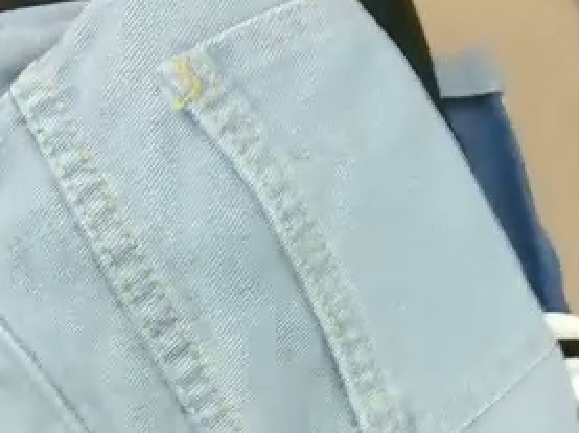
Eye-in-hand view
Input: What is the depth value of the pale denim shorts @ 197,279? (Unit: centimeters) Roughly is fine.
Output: 19 centimeters.
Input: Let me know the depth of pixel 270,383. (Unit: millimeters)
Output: Somewhere near 198 millimeters.
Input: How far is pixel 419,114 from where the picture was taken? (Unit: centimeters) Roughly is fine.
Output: I'd estimate 21 centimeters.
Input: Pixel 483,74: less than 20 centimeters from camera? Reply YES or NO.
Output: NO
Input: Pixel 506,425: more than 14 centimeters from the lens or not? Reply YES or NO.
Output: YES
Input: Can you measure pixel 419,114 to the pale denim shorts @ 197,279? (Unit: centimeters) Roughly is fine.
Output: I get 8 centimeters.
